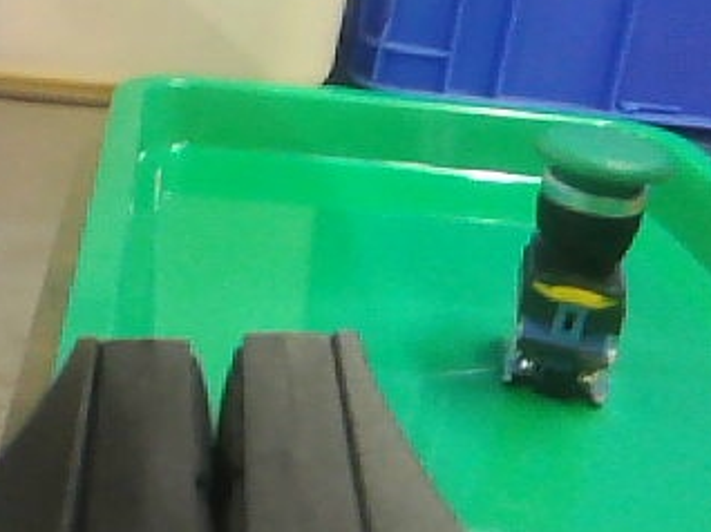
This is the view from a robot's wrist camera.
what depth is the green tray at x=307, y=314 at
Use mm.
362

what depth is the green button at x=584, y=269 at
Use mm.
313

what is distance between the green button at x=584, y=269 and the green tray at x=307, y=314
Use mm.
91

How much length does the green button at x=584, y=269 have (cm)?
8

